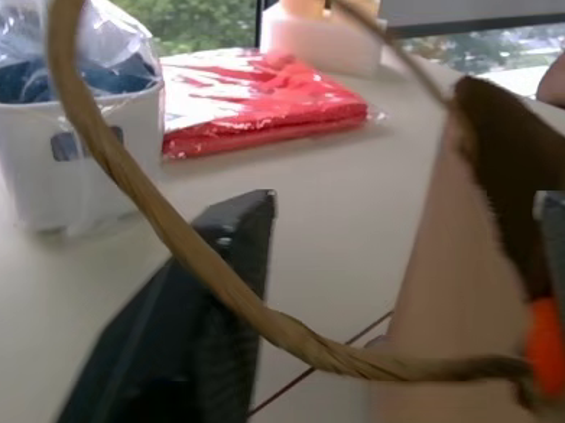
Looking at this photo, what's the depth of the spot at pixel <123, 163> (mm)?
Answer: around 70mm
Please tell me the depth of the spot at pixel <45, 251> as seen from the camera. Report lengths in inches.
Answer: around 15.0in
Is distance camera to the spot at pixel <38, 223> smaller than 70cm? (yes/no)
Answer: yes
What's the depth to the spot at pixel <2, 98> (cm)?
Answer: around 36.9cm
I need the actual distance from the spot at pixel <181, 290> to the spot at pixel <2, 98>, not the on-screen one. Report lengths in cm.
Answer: around 34.9cm
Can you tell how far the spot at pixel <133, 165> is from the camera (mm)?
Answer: around 71mm
